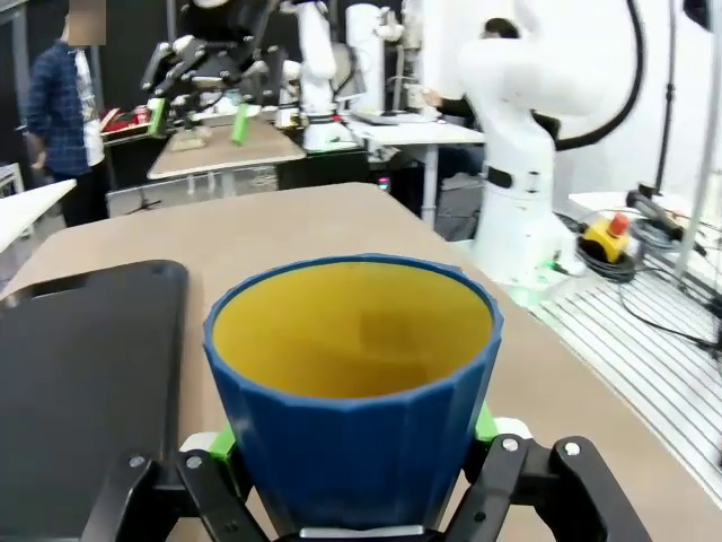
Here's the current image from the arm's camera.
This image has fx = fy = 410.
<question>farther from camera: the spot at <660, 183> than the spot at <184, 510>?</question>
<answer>Yes</answer>
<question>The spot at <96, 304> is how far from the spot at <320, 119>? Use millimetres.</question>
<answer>About 1443 millimetres</answer>
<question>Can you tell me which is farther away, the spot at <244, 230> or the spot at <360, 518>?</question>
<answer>The spot at <244, 230></answer>
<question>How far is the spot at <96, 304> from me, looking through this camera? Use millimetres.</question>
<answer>About 369 millimetres</answer>
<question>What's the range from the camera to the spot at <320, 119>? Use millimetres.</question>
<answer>About 1628 millimetres</answer>
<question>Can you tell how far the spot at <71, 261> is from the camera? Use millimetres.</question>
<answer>About 470 millimetres</answer>
